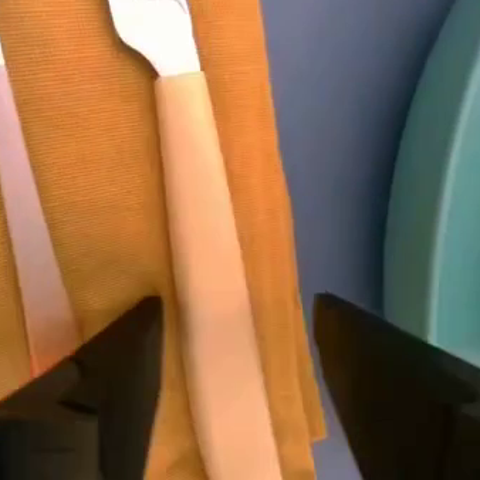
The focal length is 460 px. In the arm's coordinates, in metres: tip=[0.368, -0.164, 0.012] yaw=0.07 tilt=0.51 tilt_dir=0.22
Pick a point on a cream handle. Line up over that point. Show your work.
Cream handle: pixel (210, 310)
Where the gripper would land: (235, 309)
Gap right in the picture ≈ -0.008 m
Gap up in the picture ≈ 0.003 m
Picture right, in the arm's axes = (cos(yaw), sin(yaw)) = (cos(0.07), sin(0.07)) = (0.998, 0.070)
Picture up, in the arm's axes = (-sin(yaw), cos(yaw)) = (-0.070, 0.998)
Move = gap right × picture right + gap up × picture up = -0.008 × (0.998, 0.070) + 0.003 × (-0.070, 0.998) = (-0.008, 0.002) m
Target = tip + move = (0.368, -0.164) + (-0.008, 0.002) = (0.360, -0.162) m
Distance to move = √((-0.008)² + 0.002²) = 0.008 m
Lined up to begin with (within 0.02 m)? 0.008 < 0.02, so yes
